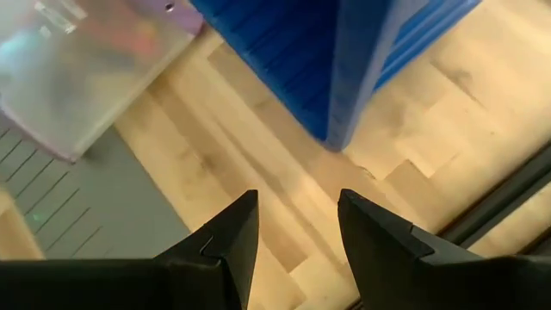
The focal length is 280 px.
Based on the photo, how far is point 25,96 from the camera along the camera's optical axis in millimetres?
403

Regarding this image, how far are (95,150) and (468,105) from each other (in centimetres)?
44.0

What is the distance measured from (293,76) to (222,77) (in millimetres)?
89

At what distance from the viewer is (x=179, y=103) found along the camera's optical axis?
0.348 m

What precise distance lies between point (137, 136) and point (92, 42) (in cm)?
15.9

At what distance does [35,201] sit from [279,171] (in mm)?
342

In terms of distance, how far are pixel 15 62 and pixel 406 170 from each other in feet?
1.837

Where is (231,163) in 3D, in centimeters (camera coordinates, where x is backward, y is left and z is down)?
(-32.3, 5.2, 0.8)

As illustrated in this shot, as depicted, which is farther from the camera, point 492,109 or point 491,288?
point 492,109

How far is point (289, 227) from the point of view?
30.0cm

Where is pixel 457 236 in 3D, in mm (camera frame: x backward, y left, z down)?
(-252, -165, 73)

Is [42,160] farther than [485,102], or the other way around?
[42,160]

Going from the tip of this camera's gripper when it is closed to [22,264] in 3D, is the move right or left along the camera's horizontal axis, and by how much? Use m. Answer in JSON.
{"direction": "left", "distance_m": 0.042}

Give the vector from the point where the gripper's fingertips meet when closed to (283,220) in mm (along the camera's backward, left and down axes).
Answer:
(-193, 2, 51)

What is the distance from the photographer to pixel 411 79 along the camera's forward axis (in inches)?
11.41

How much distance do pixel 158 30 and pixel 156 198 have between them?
219 mm

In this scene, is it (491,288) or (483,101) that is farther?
(483,101)

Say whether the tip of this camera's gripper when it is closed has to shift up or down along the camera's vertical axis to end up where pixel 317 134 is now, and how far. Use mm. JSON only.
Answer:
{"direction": "up", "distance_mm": 41}

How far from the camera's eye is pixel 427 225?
0.268 metres

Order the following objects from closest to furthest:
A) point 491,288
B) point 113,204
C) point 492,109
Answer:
point 491,288
point 492,109
point 113,204

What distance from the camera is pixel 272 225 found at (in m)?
0.304

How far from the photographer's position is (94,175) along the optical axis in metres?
0.363

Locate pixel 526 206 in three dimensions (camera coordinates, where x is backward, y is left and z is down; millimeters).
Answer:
(-245, -222, 44)

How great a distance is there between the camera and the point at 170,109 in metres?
0.349

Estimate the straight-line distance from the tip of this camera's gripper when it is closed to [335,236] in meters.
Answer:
0.197

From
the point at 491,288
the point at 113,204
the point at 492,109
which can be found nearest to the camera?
the point at 491,288

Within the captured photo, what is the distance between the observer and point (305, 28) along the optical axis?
31.6 cm
